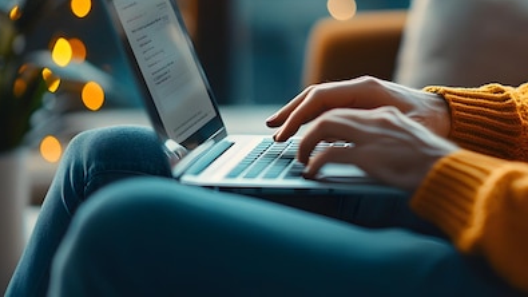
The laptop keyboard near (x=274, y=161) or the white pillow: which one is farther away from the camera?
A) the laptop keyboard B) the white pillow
B)
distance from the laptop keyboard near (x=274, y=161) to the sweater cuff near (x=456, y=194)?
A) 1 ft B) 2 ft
A)
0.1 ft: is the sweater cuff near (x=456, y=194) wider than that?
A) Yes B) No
A)
